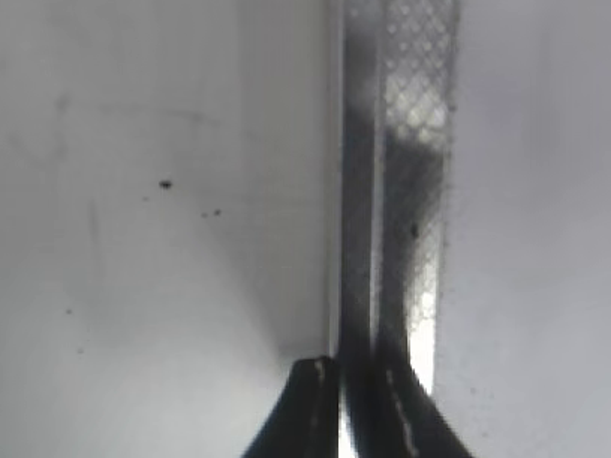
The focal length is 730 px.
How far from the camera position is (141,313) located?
11.5 centimetres

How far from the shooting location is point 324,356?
11.6 centimetres

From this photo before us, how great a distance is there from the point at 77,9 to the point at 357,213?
0.047m

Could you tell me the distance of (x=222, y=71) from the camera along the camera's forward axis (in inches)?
3.95

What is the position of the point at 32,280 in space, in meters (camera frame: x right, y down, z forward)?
(-0.041, 0.008, 0.112)

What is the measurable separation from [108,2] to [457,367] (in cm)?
7.5

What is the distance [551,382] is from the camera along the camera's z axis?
11.9 centimetres

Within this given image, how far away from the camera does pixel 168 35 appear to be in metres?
0.098

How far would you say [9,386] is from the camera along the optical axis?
0.388ft

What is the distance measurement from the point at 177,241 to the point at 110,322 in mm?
18

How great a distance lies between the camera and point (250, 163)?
10.6cm

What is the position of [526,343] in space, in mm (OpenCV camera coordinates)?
(35, 18, 117)

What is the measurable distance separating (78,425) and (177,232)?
38mm

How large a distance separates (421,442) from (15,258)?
64 mm

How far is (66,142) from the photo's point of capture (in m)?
0.103

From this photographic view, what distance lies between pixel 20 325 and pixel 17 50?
0.138 ft

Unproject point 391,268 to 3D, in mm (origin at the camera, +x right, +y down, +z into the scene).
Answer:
(13, 6, 112)

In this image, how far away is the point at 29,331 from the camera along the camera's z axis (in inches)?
4.55
